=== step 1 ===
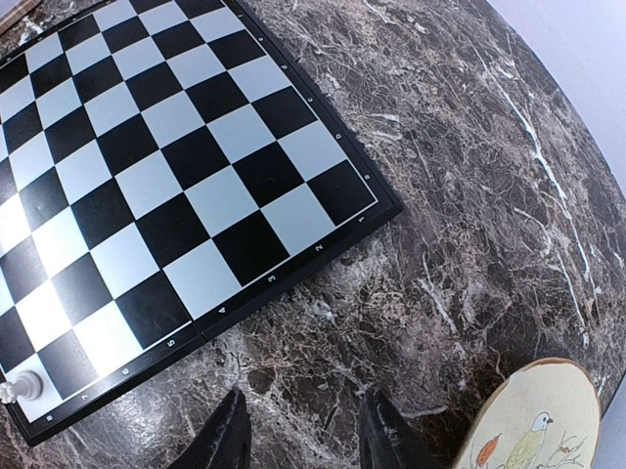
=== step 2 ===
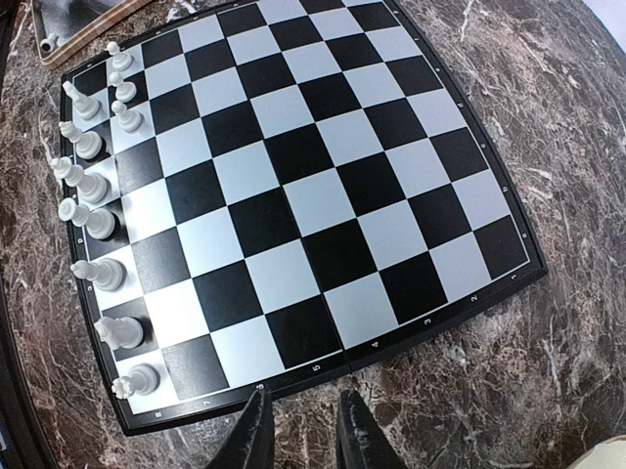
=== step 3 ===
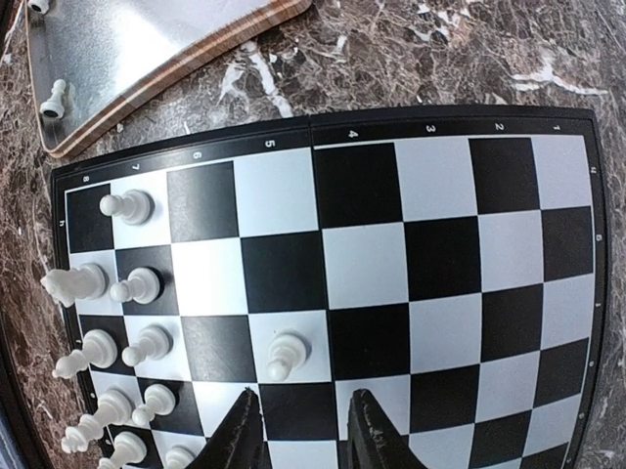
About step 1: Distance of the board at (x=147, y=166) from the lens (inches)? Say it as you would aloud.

Seven inches

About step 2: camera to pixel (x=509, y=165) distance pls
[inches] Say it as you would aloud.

Eight inches

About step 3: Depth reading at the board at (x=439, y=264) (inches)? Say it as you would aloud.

Five inches

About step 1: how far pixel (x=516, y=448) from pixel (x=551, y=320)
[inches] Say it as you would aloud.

Four inches

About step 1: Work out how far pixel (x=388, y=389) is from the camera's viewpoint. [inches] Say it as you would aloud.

Eight inches

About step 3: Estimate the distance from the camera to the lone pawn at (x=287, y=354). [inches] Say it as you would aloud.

Five inches

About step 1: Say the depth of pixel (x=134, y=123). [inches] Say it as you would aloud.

Seven inches

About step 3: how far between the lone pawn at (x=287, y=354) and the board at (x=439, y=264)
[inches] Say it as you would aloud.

Three inches

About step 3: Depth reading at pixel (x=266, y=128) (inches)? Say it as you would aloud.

Five inches

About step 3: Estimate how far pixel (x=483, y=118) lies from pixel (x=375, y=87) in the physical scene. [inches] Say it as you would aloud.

Two inches

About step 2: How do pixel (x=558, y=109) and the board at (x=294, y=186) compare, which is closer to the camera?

The board at (x=294, y=186)

